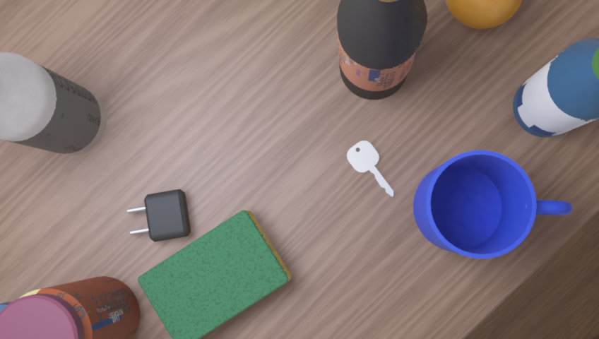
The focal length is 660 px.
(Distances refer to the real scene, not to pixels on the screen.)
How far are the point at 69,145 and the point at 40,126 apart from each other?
6.7 centimetres

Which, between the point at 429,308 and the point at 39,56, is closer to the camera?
the point at 429,308

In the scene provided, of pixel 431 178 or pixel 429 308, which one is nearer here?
pixel 431 178

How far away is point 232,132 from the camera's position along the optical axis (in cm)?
58.5

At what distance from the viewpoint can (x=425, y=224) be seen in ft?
1.644

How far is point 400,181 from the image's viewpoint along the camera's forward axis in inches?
22.47

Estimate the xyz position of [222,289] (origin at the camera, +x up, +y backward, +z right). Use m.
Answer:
(-0.098, -0.543, -0.063)

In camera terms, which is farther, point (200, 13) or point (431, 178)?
point (200, 13)

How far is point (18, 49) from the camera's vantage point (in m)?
0.605

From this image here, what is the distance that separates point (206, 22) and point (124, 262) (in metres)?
0.225

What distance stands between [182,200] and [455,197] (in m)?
0.232

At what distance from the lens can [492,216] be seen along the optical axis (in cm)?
55.9

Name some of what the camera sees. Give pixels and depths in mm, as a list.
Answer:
- mug (479, 205): 560 mm
- charger (164, 215): 565 mm
- key (367, 162): 571 mm
- sponge (214, 277): 544 mm

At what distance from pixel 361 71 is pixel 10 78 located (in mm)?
243

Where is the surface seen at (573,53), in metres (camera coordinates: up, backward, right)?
(0.078, -0.443, 0.183)

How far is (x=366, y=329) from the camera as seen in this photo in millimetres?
563

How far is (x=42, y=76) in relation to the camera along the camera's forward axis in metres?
0.475

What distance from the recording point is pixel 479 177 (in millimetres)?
562
